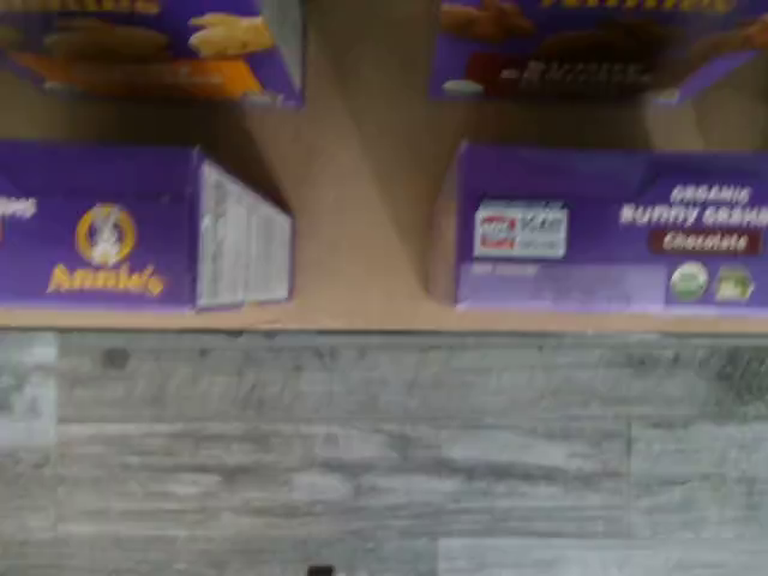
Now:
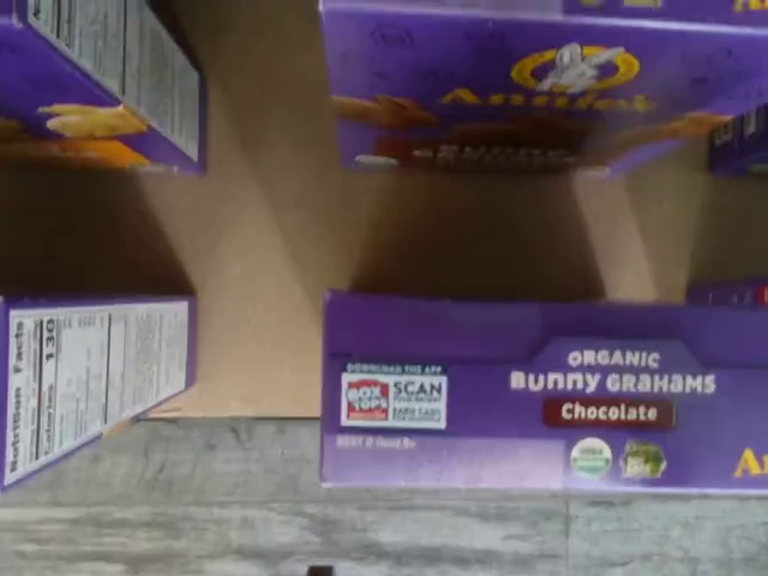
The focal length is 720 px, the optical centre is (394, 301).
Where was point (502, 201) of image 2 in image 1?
[575, 129]
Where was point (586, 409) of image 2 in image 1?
[686, 238]
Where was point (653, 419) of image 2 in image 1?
[743, 247]
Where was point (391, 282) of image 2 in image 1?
hidden
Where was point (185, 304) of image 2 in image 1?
[288, 221]
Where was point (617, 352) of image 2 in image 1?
[715, 187]
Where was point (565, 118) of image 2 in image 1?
[651, 22]
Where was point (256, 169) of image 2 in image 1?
[348, 102]
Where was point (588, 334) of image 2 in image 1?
[689, 172]
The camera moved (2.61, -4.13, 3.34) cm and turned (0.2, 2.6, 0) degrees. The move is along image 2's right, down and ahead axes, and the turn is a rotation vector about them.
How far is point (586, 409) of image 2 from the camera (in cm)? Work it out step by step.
Match in image 1: (686, 238)
Lens distortion: small
Without the rotation = (686, 238) rotated by (-0.2, -2.6, 0) degrees = (649, 242)
Parallax in y = 242 − 409 = -167 px
Pixels from centre = 242 − 301 = -59 px
Depth = (focal length × move down − pixels from centre × move ahead) ÷ parallax = (720 × (-4.13) − (-59) × 3.34) ÷ (-167) = (-2973.6 − (-197.06)) ÷ (-167) = -2776.54 ÷ (-167) = 16.6 cm
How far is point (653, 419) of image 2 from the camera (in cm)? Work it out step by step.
Match in image 1: (743, 247)
Lens distortion: small
Without the rotation = (743, 247) rotated by (-0.2, -2.6, 0) degrees = (703, 251)
Parallax in y = 251 − 419 = -168 px
Pixels from centre = 251 − 301 = -50 px
Depth = (focal length × move down − pixels from centre × move ahead) ÷ parallax = (720 × (-4.13) − (-50) × 3.34) ÷ (-168) = (-2973.6 − (-167)) ÷ (-168) = -2806.6 ÷ (-168) = 16.7 cm
